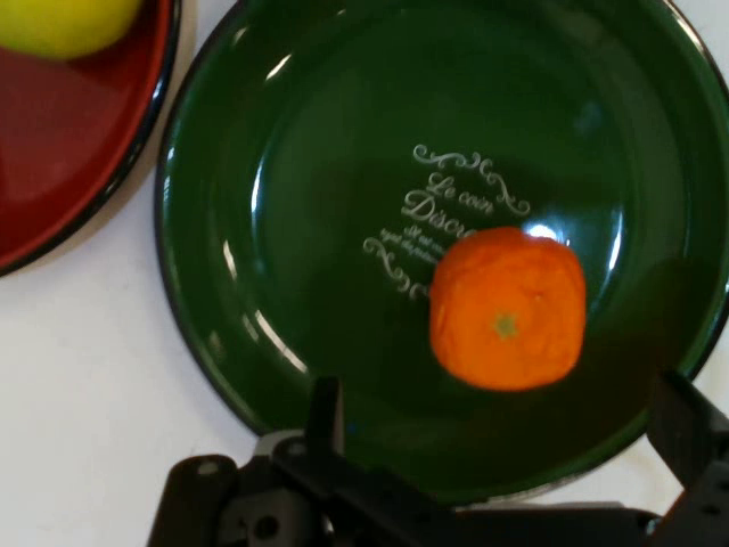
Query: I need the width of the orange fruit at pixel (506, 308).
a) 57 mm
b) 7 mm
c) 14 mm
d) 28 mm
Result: a
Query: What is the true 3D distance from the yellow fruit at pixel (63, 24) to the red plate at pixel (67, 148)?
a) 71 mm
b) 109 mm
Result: a
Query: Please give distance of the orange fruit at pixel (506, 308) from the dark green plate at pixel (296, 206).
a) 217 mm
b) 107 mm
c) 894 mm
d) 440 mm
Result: b
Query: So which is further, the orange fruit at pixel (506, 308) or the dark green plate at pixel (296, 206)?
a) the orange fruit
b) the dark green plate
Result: b
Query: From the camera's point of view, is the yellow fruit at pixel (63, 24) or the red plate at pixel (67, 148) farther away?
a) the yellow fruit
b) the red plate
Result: b
